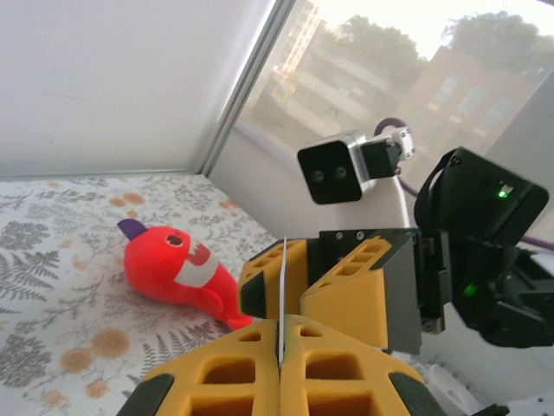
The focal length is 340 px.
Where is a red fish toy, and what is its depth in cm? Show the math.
Position in the image: (170, 266)
Edges: (173, 302), (197, 241)
Size in the image = sqrt((197 - 173)^2 + (302 - 241)^2) = 66 px
Physical size: about 8.8 cm
Depth = focal length * physical size / size in the image = 340 * 8.8 / 66 = 45.3 cm
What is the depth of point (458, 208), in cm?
24.5
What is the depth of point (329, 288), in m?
0.15
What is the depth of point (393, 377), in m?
0.06
